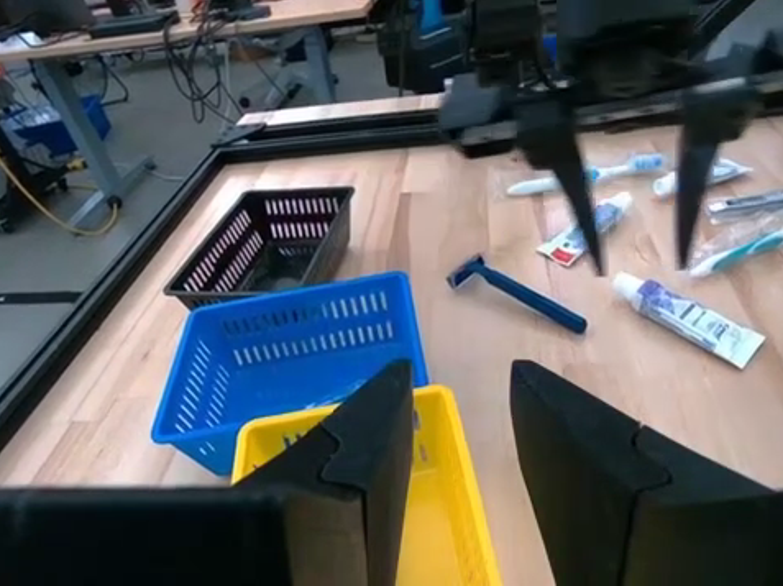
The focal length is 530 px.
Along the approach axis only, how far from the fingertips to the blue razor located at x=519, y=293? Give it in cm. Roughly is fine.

Approx. 28 cm.

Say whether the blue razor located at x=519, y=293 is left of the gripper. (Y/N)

N

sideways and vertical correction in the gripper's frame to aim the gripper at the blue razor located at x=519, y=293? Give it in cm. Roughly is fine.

7 cm to the right, then 8 cm down.

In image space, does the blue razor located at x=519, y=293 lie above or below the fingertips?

Above.

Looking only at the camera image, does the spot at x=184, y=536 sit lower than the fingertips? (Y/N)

Y.

